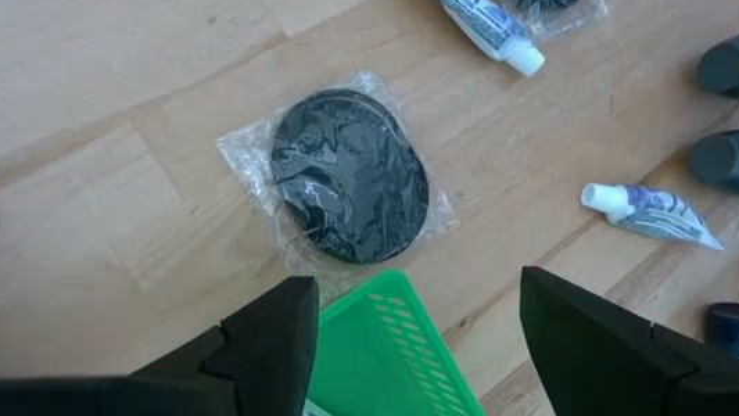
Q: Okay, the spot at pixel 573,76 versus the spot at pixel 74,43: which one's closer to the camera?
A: spot at pixel 74,43
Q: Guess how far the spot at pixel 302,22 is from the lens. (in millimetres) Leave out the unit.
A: 246
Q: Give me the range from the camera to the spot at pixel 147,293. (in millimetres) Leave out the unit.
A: 224
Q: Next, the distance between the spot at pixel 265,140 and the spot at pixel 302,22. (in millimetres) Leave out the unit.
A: 69
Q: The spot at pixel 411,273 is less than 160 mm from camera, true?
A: No
